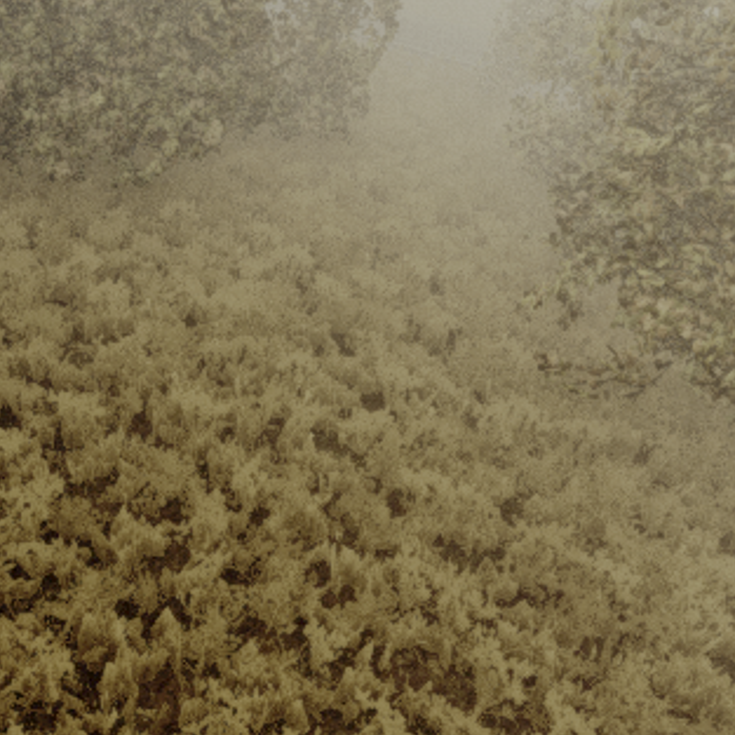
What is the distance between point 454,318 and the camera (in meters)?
10.1

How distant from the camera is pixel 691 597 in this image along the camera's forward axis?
6.52 meters

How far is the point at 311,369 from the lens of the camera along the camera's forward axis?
8433mm

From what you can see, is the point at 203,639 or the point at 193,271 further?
the point at 193,271

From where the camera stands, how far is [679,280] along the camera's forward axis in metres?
7.42

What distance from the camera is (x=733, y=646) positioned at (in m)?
6.82

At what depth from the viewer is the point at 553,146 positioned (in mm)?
14266

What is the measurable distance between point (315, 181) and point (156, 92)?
11.5 feet

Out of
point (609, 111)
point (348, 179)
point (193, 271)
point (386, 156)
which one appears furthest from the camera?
point (386, 156)

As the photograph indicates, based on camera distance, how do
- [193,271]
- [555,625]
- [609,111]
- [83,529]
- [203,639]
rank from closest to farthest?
[203,639], [83,529], [555,625], [609,111], [193,271]

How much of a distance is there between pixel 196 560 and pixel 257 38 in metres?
7.99

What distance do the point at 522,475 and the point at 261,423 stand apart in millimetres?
2859

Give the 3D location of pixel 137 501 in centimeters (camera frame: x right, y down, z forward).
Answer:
(-200, 114, 635)

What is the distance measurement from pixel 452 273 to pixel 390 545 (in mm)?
5459

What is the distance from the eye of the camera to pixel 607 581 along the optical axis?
7.05m

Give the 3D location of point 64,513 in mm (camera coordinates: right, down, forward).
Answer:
(-2499, 1183, 5978)

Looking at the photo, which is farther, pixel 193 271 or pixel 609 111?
pixel 193 271

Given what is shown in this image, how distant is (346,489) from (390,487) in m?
0.45

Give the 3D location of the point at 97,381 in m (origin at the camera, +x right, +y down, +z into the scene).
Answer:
(-2.96, 0.14, 7.93)

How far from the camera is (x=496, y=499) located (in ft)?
25.4

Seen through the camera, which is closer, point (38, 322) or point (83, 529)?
point (83, 529)

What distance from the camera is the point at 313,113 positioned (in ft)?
45.8

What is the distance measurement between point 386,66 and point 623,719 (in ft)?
63.9
